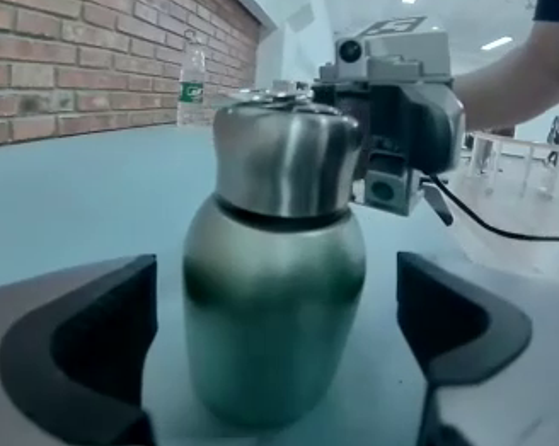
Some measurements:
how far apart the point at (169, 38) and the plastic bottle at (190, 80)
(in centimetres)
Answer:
around 20.7cm
